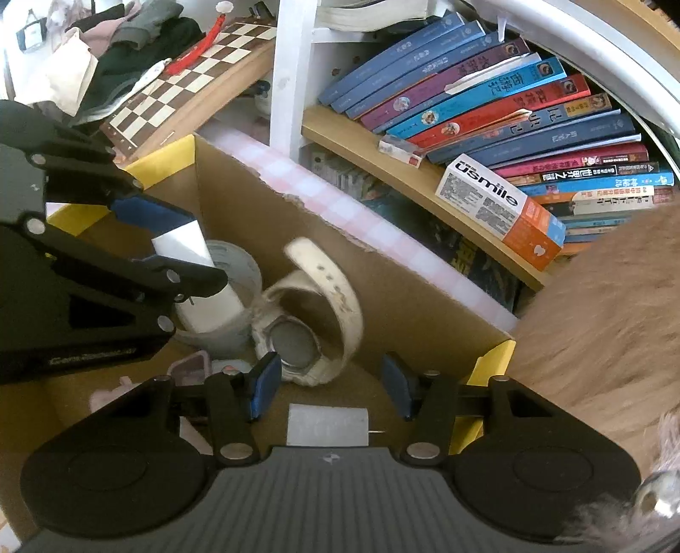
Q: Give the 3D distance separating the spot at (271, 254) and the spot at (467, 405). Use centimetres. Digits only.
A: 16.0
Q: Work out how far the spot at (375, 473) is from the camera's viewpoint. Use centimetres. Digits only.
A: 5.1
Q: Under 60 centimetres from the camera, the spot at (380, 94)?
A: yes
